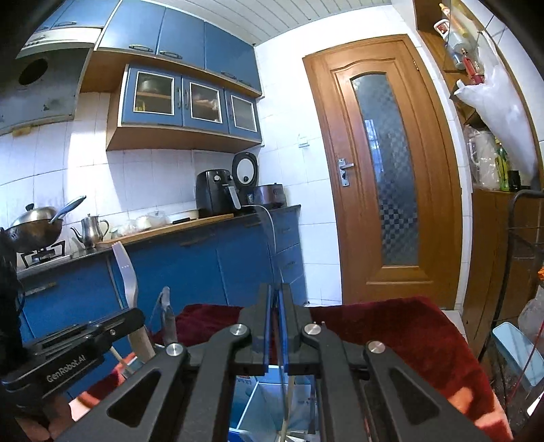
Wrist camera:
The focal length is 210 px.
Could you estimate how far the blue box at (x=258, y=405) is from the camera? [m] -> Approximately 0.136 meters
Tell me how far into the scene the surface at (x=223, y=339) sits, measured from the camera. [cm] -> Approximately 7.4 centimeters
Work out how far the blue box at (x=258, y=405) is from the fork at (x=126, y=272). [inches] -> Approximately 6.6 inches
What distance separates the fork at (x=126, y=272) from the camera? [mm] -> Approximately 154 millimeters
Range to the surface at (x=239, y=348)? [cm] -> Approximately 7.5 centimeters
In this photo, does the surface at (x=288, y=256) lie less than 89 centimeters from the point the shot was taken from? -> No
